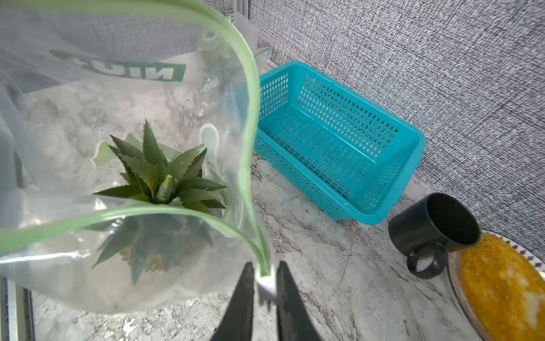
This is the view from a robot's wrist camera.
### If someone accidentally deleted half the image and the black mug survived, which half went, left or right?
left

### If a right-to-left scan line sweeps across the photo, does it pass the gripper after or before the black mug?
after

